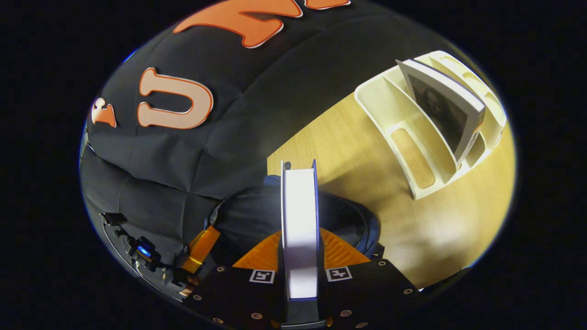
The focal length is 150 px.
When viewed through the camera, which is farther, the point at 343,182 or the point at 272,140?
the point at 272,140

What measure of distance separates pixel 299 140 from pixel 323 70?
0.34m

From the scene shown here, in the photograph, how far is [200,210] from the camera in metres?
0.59

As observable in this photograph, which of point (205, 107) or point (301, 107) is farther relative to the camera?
point (301, 107)

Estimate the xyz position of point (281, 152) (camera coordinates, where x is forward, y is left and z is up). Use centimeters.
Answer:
(67.7, 6.0, 8.6)

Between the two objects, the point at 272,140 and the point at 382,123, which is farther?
the point at 272,140

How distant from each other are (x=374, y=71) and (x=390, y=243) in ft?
1.96

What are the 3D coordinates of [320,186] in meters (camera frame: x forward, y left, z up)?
(0.473, -0.086, -0.066)

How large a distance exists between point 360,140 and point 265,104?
0.33 m

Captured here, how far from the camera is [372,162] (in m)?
0.36

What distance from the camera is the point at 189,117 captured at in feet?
1.22

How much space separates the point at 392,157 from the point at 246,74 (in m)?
0.46

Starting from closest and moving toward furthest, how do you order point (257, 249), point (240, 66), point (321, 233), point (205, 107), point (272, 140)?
point (257, 249)
point (321, 233)
point (240, 66)
point (205, 107)
point (272, 140)

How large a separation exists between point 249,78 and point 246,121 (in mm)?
197

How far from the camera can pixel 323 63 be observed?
30.7cm

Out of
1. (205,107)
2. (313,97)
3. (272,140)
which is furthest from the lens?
(272,140)

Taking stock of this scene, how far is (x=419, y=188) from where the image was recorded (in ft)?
0.85

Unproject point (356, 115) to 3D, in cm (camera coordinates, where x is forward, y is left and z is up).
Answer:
(42.9, -20.7, 20.1)

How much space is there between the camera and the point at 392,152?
319 millimetres

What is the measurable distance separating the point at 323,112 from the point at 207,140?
1.625 feet

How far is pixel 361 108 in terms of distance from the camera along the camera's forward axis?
0.42m

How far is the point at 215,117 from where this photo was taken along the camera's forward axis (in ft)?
1.39

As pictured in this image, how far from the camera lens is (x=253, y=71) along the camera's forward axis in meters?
0.30
